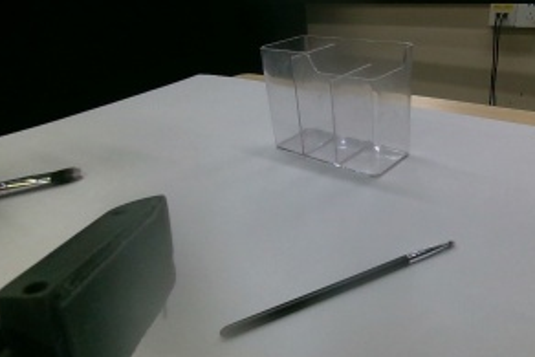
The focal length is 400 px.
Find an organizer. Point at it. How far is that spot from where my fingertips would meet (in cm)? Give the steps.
Where the fingertips would meet: pixel (360, 205), depth: about 11.2 cm
Organizer: pixel (336, 77), depth: about 31.5 cm
Forward = object depth - fingertip depth = 31.5 - 11.2 = 20.3 cm
Right of the fingertips: about -0.3 cm
Down from the fingertips: about -8.9 cm
Straight-line distance = sqrt(forward^2 + right^2 + down^2) = sqrt(20.3^2 + (-0.3)^2 + (-8.9)^2) = 22.2 cm
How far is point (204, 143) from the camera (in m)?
0.433
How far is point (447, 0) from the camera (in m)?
1.093
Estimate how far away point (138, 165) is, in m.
0.396
